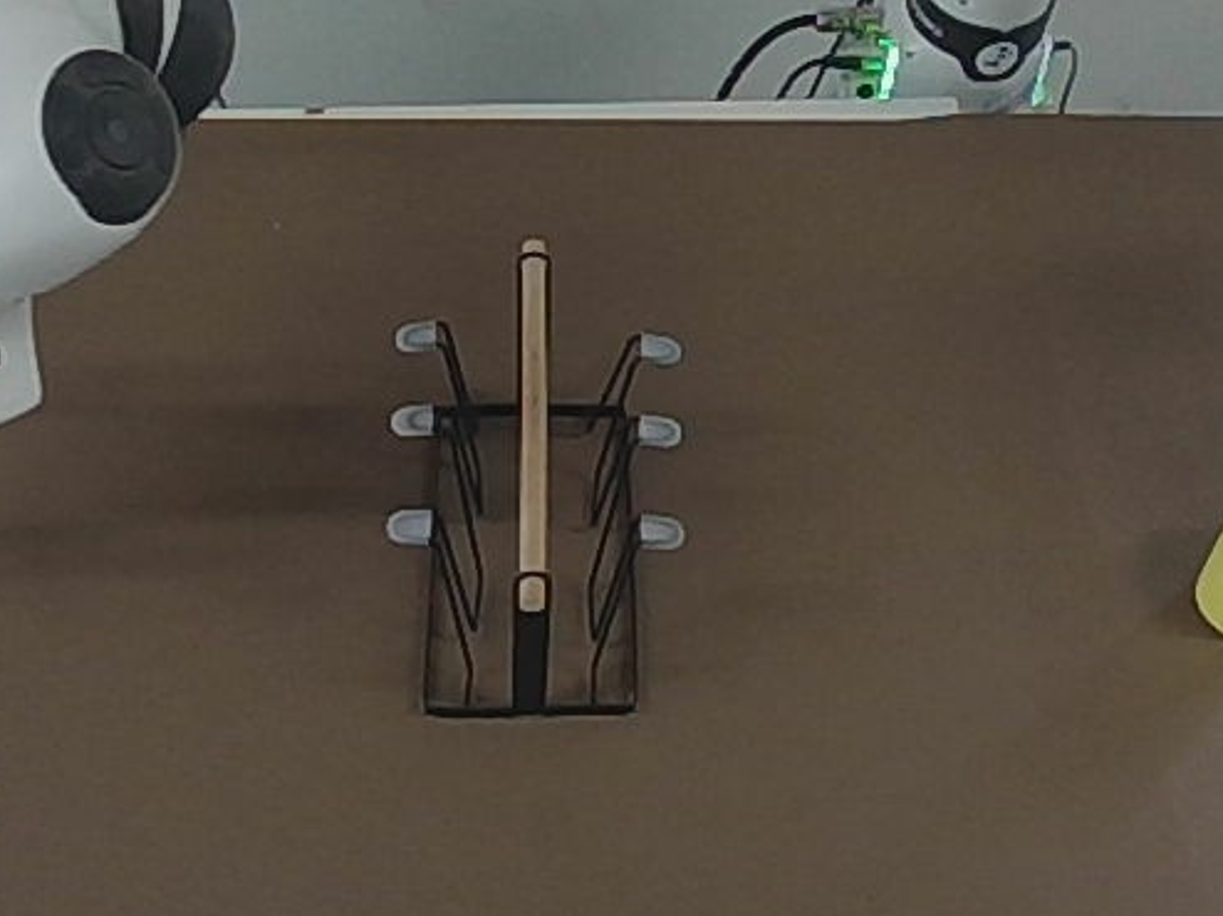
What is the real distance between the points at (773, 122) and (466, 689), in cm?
56.5
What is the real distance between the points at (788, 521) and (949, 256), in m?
0.284
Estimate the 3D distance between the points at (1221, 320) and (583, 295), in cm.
47.6
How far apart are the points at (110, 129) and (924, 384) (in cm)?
67.3
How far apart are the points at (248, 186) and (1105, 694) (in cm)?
72.6
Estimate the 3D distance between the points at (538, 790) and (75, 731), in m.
0.286
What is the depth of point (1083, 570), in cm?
100.5
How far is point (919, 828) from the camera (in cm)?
90.3
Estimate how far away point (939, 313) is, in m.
1.136
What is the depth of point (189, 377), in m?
1.087
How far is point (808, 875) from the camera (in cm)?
88.8
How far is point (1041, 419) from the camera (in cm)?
107.5
